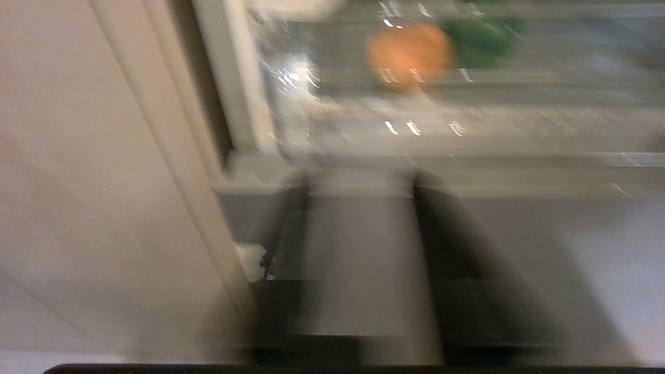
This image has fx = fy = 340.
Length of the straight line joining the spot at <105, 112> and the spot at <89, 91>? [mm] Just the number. 26
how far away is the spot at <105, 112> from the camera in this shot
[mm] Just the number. 376
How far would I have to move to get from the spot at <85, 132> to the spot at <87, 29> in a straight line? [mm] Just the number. 125
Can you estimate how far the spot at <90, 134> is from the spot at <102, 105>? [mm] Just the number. 46
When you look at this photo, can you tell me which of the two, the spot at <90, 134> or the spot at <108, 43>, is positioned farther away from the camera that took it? spot at <90, 134>
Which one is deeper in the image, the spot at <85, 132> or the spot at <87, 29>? spot at <85, 132>
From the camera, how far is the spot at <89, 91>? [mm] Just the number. 365
